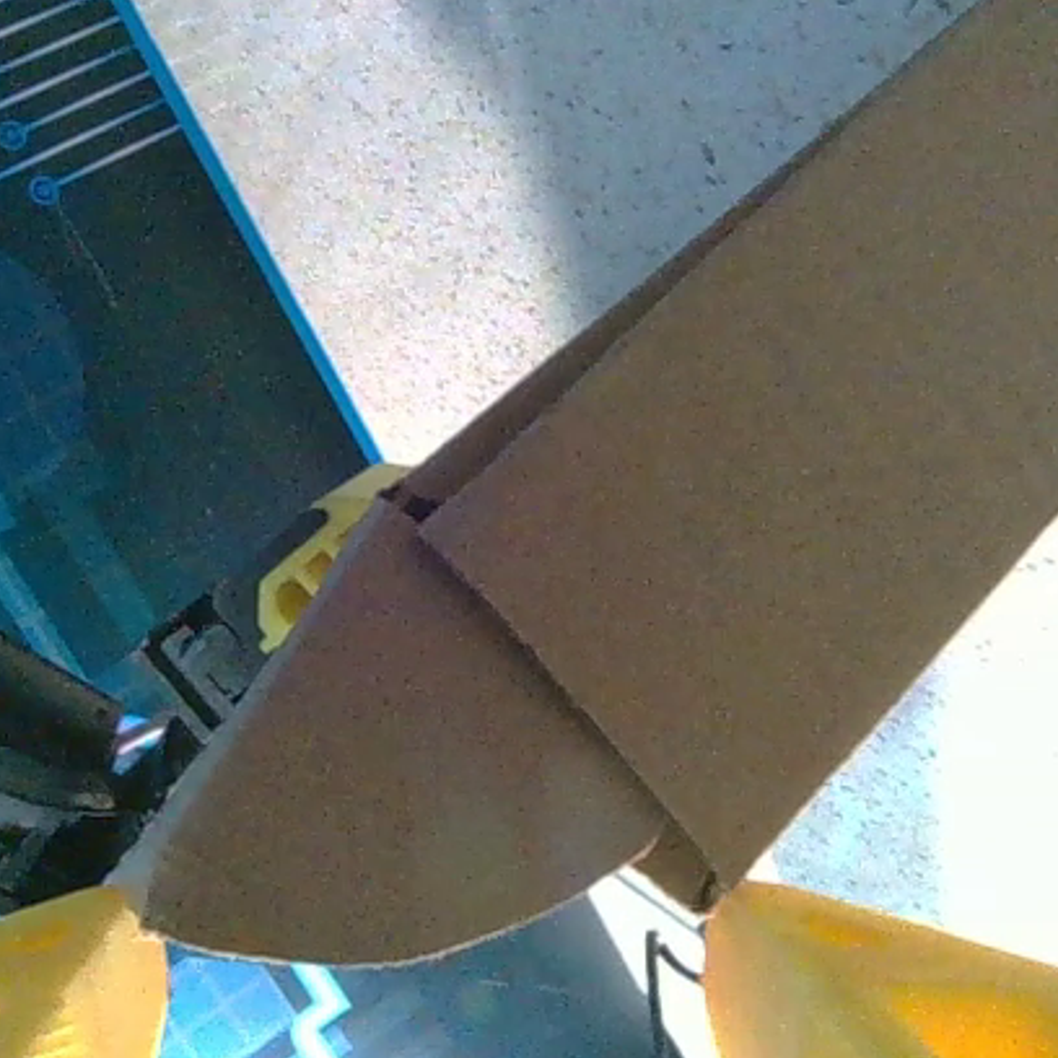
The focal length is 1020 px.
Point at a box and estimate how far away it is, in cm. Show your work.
Pixel: (613, 631)
Endpoints: (589, 331), (939, 647)
Size in pixels = √((939 - 589)² + (647 - 331)²) = 472 px
Real size ≈ 4.1 cm
Distance = focal length × real size / size in pixels = 1020 × 4.1 / 472 = 8.9 cm
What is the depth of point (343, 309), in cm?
53.7
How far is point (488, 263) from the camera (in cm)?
36.9
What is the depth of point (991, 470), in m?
0.09
